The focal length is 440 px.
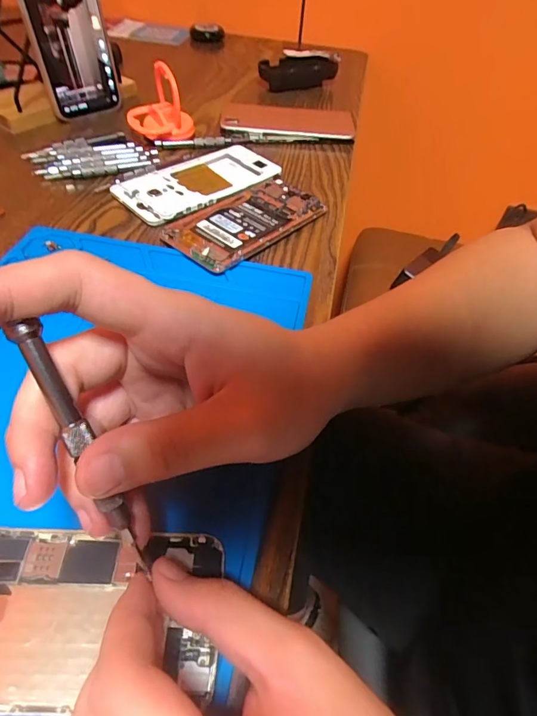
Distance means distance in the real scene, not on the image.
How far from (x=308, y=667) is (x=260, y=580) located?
55mm

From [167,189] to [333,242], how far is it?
0.158 meters

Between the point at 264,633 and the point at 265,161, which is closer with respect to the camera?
the point at 264,633

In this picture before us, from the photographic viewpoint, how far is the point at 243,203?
1.302 feet

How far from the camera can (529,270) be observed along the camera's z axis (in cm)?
31.2

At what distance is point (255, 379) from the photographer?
17.0 centimetres

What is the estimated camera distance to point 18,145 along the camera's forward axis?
18.25 inches

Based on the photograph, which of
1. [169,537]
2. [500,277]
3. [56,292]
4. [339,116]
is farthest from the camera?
[339,116]

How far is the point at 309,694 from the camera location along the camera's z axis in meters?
0.139

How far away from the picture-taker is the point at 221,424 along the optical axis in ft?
0.530

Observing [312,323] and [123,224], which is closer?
[312,323]

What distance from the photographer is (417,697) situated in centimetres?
37.6

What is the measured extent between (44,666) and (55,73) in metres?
0.531

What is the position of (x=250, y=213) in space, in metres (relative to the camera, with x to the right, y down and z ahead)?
(-0.016, -0.127, 0.386)

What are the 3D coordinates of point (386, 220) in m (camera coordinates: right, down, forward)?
(0.256, -0.299, 0.955)

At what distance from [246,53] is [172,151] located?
14.21 inches

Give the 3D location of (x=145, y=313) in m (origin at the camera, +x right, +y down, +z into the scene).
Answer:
(-0.044, -0.016, 0.156)

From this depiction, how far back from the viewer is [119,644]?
0.138 metres

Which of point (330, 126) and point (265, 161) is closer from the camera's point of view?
point (265, 161)

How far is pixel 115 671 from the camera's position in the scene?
130 millimetres

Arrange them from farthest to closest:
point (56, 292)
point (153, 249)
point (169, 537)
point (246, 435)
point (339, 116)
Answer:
point (339, 116)
point (153, 249)
point (169, 537)
point (246, 435)
point (56, 292)

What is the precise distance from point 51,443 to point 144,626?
0.069 meters

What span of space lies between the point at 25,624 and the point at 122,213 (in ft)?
1.029
